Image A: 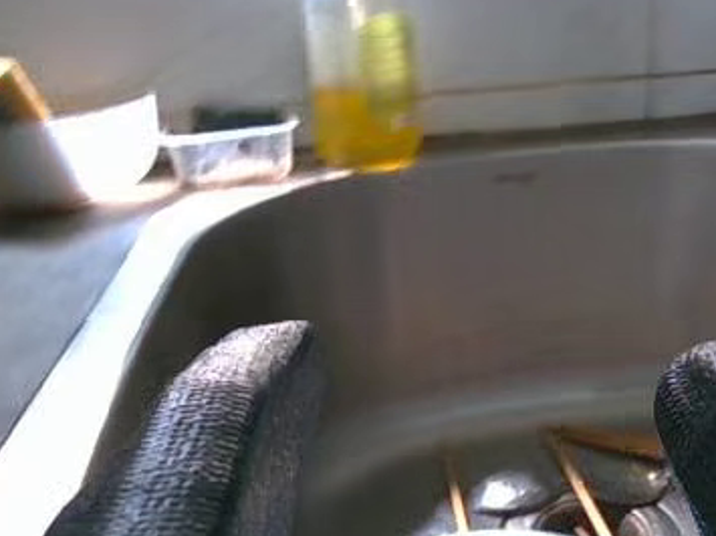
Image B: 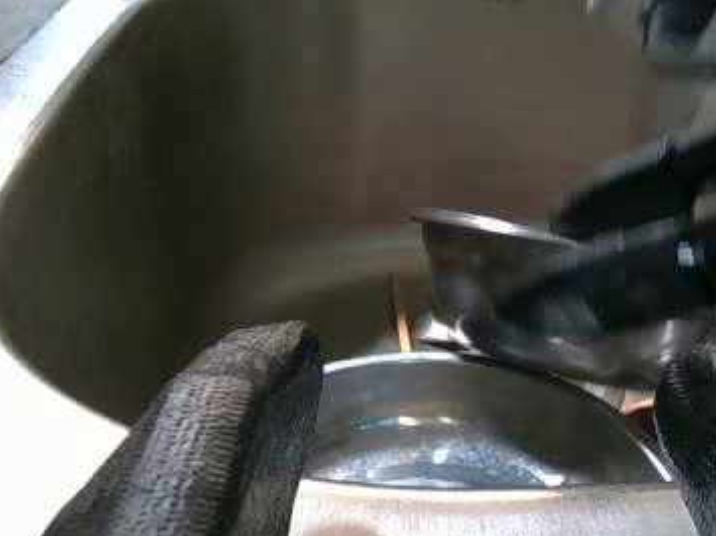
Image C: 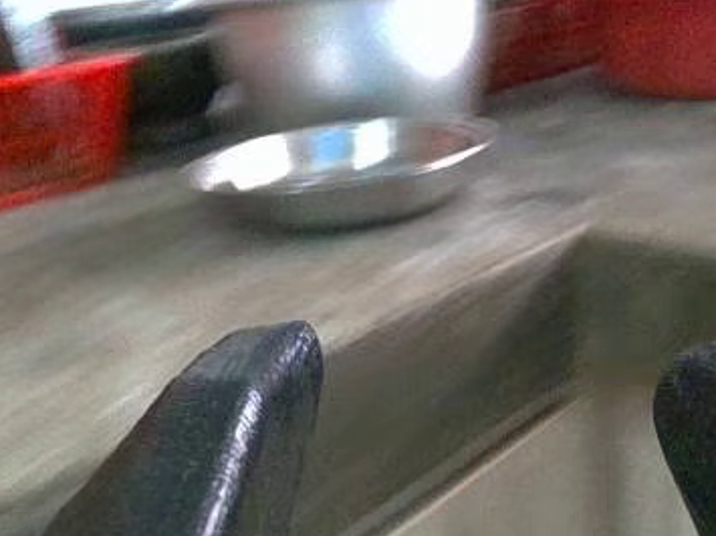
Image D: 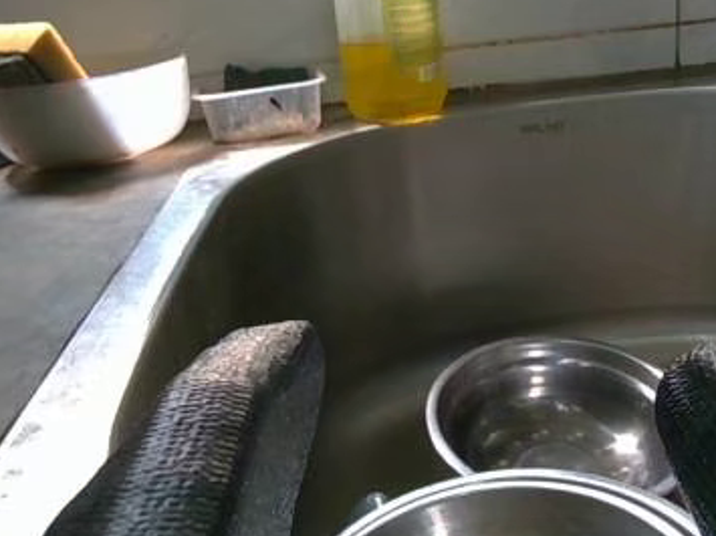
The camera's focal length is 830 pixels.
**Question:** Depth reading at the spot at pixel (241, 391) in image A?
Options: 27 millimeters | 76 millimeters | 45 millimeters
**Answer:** 76 millimeters

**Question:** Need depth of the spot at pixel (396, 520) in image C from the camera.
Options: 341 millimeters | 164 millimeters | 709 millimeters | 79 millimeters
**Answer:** 341 millimeters

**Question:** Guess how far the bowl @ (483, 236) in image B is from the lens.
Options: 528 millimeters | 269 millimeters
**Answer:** 269 millimeters

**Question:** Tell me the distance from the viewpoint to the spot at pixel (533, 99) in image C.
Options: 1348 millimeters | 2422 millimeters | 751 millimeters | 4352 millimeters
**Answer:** 751 millimeters

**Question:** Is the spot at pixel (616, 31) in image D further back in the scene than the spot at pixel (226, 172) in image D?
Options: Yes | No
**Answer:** Yes

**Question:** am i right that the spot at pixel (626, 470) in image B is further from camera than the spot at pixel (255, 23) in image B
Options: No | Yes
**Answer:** No

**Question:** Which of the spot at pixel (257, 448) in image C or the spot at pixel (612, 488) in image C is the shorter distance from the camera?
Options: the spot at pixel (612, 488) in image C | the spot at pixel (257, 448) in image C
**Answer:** the spot at pixel (257, 448) in image C

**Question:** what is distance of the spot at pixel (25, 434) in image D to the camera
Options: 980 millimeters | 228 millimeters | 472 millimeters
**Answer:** 228 millimeters

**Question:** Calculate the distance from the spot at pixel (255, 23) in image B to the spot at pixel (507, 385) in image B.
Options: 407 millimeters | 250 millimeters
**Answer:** 250 millimeters

